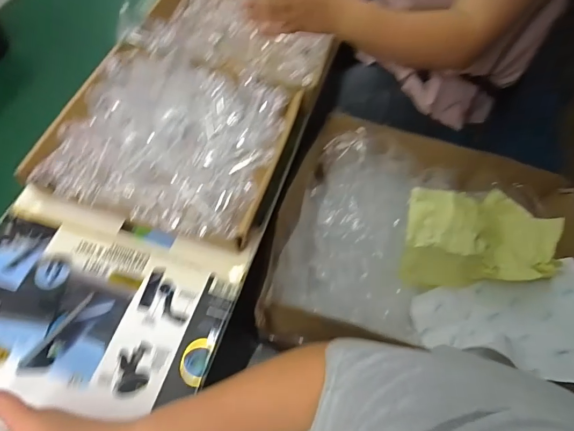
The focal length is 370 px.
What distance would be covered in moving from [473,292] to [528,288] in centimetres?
8.6

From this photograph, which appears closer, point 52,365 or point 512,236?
point 52,365

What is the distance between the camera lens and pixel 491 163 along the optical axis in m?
0.736

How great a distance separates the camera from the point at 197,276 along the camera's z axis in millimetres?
469

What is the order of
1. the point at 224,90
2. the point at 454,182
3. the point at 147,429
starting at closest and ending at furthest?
1. the point at 147,429
2. the point at 224,90
3. the point at 454,182

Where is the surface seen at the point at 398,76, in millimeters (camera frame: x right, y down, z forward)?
(239, -300, 783)

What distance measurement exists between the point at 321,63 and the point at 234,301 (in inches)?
15.04

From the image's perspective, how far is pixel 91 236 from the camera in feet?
1.606

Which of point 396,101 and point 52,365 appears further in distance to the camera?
point 396,101

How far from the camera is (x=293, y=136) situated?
58.2 centimetres

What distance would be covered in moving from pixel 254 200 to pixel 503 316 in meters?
0.473

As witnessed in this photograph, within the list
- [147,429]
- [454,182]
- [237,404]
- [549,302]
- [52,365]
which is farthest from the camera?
[454,182]

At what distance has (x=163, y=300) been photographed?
0.453 meters

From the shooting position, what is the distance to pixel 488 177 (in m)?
0.754

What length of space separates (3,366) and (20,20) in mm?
639

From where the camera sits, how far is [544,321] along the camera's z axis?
585 millimetres

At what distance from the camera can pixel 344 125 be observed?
0.738 metres

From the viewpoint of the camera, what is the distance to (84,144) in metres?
0.490

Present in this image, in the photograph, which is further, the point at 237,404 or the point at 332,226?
the point at 332,226

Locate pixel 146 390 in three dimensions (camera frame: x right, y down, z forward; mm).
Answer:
(-154, 192, 404)

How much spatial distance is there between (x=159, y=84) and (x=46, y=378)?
383mm

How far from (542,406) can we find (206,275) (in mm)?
371

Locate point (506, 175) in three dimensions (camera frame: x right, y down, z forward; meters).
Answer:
(0.445, -0.081, 0.733)
